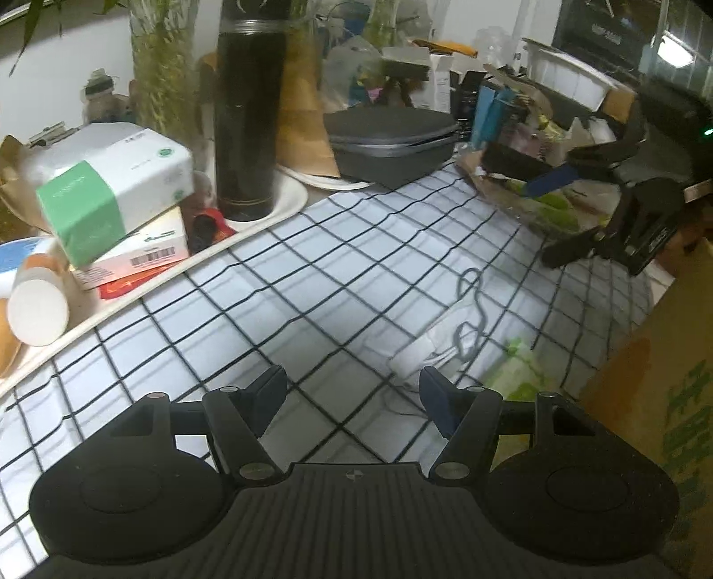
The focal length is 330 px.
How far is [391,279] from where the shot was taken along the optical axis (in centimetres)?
29.4

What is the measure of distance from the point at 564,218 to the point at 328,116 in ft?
1.218

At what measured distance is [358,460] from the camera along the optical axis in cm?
17.9

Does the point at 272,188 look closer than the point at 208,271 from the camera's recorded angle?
No

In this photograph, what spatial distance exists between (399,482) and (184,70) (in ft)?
1.384

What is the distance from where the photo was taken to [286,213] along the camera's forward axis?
0.318 m

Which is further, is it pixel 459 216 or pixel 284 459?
pixel 459 216

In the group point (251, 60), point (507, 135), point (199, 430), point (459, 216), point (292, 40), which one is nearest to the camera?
point (199, 430)

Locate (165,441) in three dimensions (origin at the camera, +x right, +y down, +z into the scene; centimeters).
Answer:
(-4.5, 3.4, 6.4)

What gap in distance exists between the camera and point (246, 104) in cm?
24.3

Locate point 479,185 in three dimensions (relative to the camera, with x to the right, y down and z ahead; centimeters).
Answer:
(18.6, -16.4, 44.3)

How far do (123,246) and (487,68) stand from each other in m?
0.648

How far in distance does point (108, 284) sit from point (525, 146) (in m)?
0.676

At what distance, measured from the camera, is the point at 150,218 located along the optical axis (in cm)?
24.0

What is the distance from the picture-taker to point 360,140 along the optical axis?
344mm

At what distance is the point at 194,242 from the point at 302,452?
19.9 cm

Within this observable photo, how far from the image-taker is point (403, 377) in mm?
226

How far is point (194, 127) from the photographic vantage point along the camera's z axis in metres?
0.339

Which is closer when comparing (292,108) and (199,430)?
(199,430)

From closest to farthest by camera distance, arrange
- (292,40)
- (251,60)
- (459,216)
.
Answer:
(251,60), (292,40), (459,216)

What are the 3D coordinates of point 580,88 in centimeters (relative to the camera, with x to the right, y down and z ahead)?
(51.1, -46.8, 49.8)

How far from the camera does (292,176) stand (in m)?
0.381

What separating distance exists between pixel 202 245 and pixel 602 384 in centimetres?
34.7
